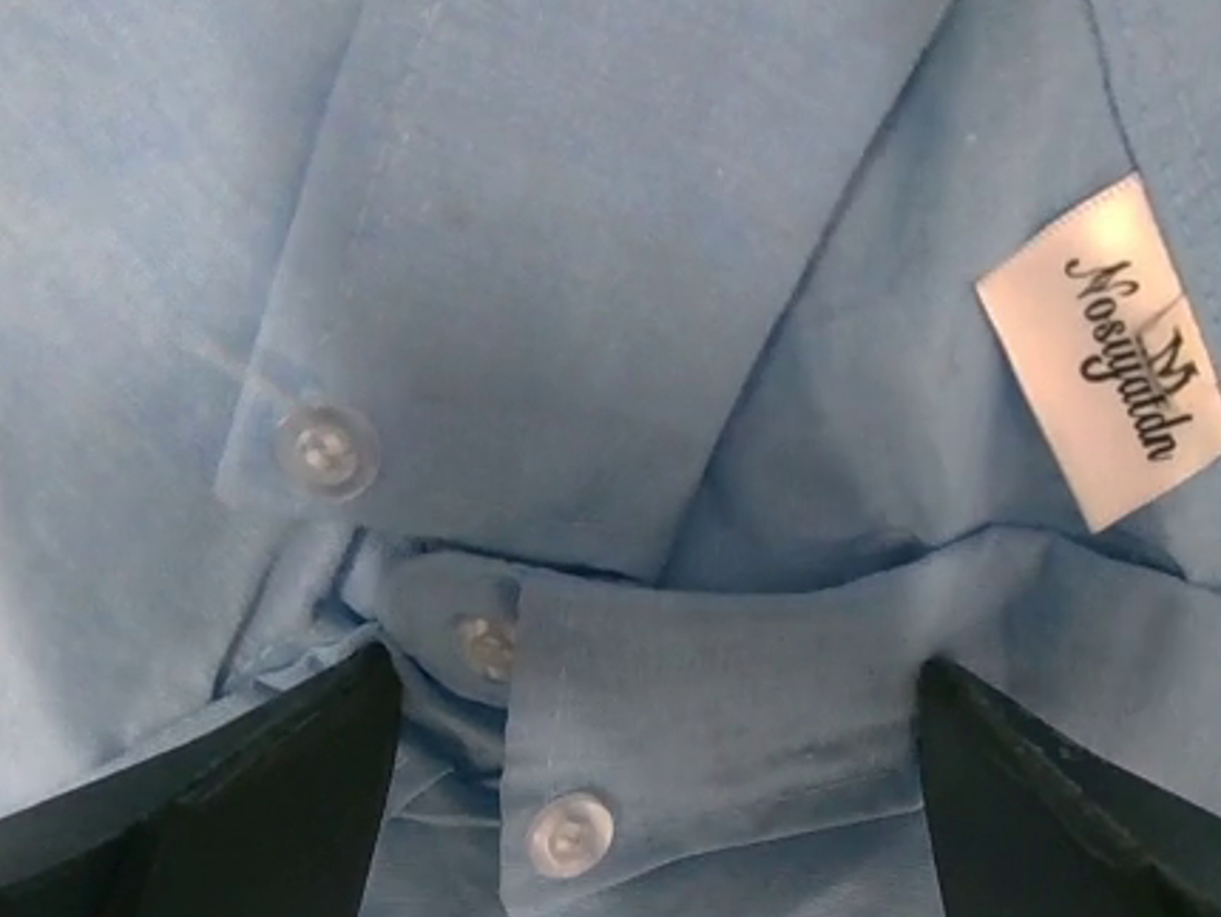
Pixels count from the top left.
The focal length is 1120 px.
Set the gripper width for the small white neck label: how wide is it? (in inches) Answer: 0.8 in
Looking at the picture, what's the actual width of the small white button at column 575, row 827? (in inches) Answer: 0.4 in
